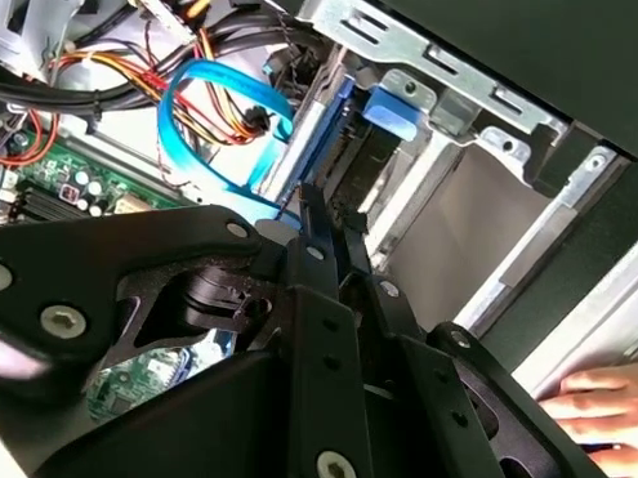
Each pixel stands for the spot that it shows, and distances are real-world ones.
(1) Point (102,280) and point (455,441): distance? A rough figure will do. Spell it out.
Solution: six centimetres
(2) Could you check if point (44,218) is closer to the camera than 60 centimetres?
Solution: yes
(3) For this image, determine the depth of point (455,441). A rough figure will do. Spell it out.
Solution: eight centimetres
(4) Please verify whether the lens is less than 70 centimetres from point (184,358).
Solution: yes
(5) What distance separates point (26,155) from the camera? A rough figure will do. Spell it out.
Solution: thirty centimetres
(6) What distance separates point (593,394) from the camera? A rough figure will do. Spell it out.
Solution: thirty-eight centimetres
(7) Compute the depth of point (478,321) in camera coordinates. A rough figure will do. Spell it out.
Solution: eighteen centimetres
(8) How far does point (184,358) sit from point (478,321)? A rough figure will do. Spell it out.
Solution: twenty-six centimetres
